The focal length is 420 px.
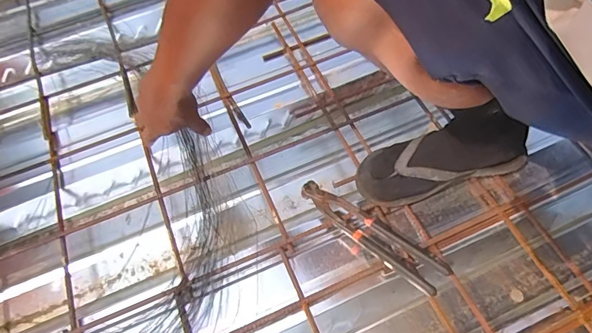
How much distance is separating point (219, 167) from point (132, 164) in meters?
0.140

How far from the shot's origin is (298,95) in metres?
0.767

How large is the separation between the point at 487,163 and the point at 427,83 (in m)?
0.292

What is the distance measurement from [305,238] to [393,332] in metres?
0.173

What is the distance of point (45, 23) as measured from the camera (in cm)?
87.0

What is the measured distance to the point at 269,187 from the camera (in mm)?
695

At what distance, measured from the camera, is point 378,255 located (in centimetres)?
55.1

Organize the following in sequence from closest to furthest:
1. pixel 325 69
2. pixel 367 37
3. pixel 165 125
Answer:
pixel 367 37 < pixel 165 125 < pixel 325 69

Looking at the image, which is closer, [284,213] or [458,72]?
[458,72]

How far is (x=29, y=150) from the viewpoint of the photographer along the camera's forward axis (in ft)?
2.332

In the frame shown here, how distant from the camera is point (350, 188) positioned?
67.9 centimetres

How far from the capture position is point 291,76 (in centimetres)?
75.5

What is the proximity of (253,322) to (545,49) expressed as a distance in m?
0.431

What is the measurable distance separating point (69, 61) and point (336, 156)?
21.23 inches

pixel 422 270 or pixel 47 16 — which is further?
pixel 47 16

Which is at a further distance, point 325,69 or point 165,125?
point 325,69

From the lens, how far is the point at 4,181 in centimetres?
67.3

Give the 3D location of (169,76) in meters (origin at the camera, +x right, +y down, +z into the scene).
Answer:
(-0.132, -0.094, 0.443)

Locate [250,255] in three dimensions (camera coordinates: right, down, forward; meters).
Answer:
(-0.062, 0.121, 0.576)

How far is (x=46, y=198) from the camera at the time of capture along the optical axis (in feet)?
2.206

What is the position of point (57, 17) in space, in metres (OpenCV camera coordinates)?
(-0.495, -0.308, 0.881)

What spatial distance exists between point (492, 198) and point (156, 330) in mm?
493

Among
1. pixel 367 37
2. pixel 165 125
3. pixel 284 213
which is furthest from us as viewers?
pixel 284 213
